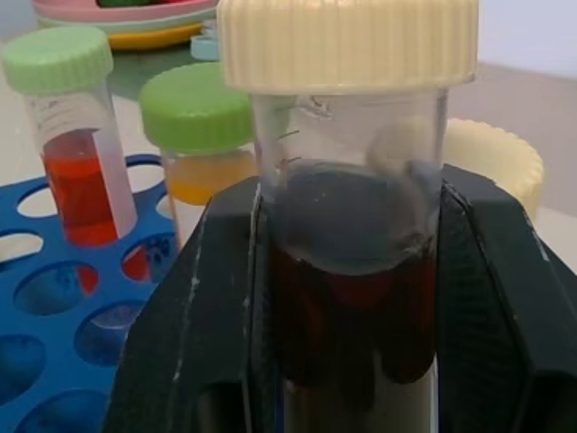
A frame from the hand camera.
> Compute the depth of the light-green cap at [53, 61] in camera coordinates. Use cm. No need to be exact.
18 centimeters.
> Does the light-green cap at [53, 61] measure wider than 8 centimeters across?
No.
